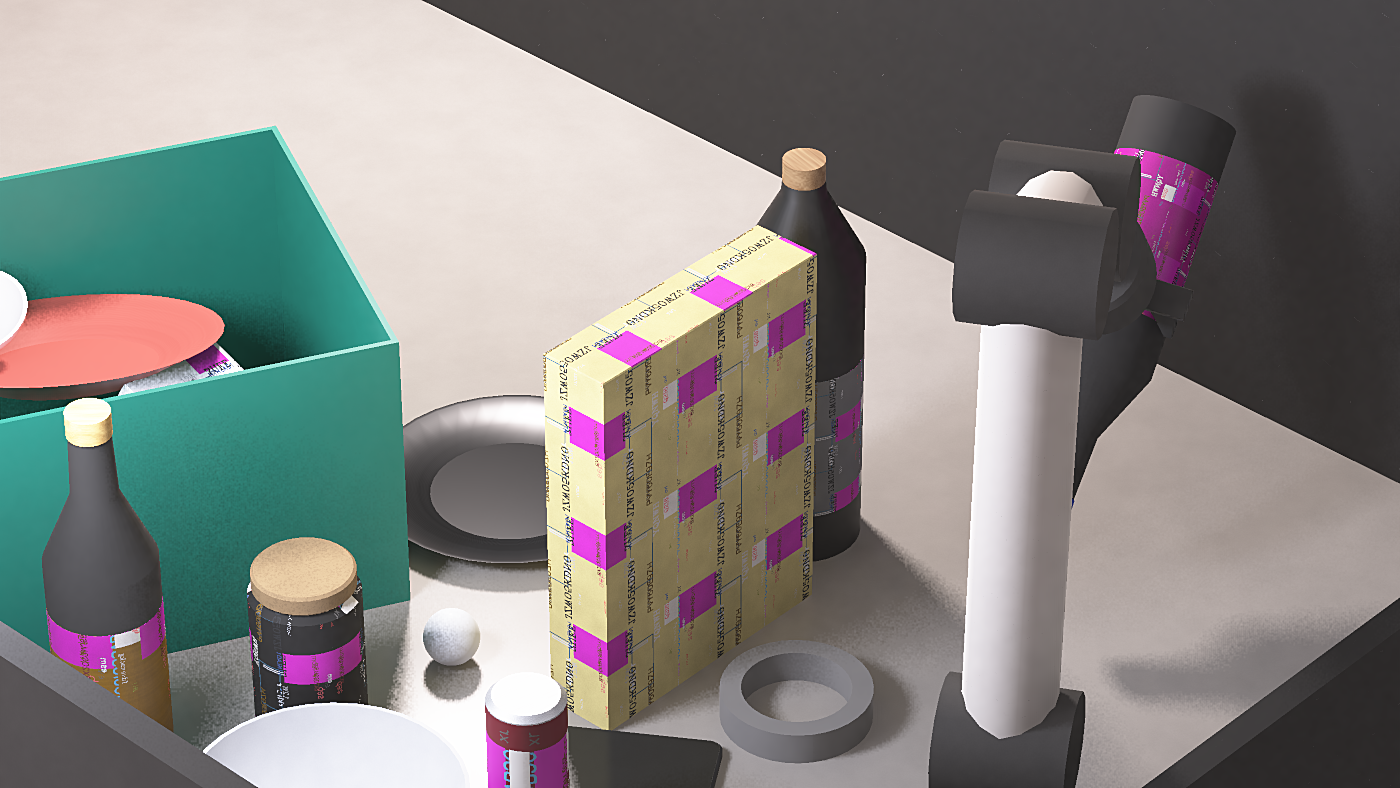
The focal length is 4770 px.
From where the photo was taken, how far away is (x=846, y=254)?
328.3cm

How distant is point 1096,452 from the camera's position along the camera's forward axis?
3516 millimetres

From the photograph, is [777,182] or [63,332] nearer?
[63,332]

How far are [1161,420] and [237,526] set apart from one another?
2.353 feet

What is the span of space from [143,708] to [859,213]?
0.883 metres

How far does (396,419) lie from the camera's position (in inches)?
129.06

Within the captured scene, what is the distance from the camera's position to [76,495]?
10.030ft

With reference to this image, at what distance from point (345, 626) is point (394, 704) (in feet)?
0.385

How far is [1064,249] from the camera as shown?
9.348ft

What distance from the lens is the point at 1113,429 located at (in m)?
3.540

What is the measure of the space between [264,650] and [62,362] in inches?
12.06

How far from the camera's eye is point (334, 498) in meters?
3.296

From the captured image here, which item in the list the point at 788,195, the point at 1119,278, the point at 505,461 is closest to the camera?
the point at 1119,278

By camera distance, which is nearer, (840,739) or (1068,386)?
(1068,386)

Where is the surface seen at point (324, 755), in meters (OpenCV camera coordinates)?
(-0.250, 0.241, 3.181)

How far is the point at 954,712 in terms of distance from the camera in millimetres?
3044

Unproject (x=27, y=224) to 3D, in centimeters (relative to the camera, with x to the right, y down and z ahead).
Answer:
(-48.5, -12.2, 344.1)
